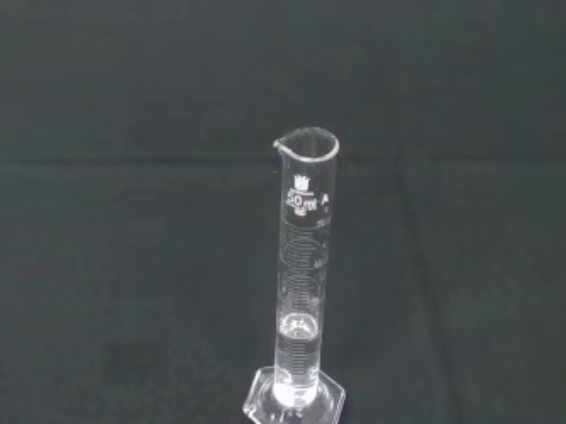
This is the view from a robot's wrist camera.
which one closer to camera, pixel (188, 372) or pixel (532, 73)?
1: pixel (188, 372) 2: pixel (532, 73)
1
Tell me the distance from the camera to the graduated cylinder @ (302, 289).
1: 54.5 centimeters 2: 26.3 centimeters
1
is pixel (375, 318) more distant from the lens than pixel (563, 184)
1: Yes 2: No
2
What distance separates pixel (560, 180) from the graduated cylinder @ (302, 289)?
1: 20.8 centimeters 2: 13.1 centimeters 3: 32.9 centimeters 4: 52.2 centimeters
3
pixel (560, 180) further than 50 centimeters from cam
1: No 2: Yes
2
